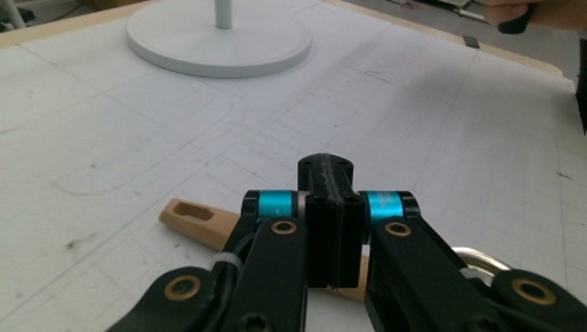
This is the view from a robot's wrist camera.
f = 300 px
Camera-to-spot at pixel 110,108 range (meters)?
0.236 metres, roughly.
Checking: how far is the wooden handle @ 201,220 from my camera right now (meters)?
It's roughly 0.161 metres from the lens.
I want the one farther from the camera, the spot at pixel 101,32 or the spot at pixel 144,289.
The spot at pixel 101,32 is further away.
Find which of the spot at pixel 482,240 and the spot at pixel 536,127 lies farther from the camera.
The spot at pixel 536,127 lies farther out.
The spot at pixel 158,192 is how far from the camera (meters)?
Depth: 0.183 metres.
